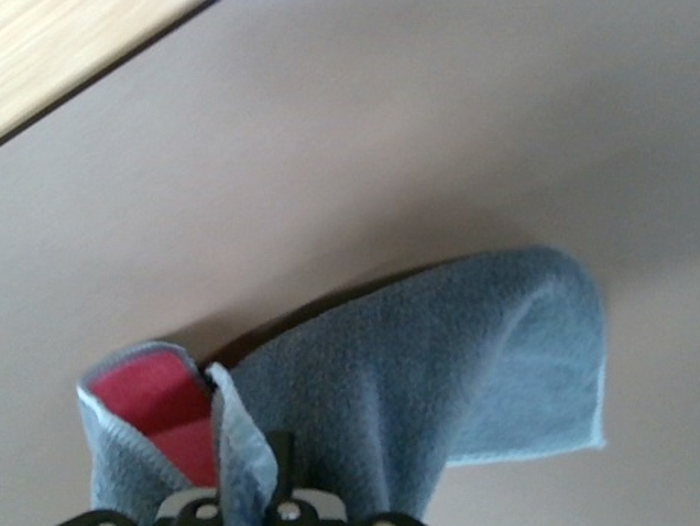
Distance of point (x=527, y=294) from the lens?
I'd say 217 mm.
Not the pixel distance, the real one: how far is the cloth seen at (x=453, y=373) from point (x=187, y=219)?
Looks like 110 mm.
Kindly provide the distance between point (x=146, y=129) and point (x=527, y=294).
149 mm
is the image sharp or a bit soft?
It's a bit soft and grainy, with dim, uneven lighting.
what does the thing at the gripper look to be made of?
soft, fuzzy fabric
Find the real distance, not the image one, between point (x=580, y=189) and point (x=387, y=516).
About 153 mm, straight-line.
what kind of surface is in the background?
a plain, smooth greyish-beige surface
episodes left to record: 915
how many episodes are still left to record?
There are 915 episodes left to record.
